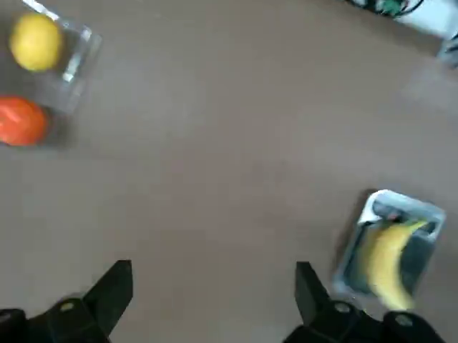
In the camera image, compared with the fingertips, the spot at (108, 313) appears lower.
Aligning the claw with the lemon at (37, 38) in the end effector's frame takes 27.7 cm to the left and 21.7 cm up.
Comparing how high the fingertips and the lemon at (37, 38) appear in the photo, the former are lower.
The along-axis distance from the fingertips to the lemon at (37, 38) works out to 27.0 cm.
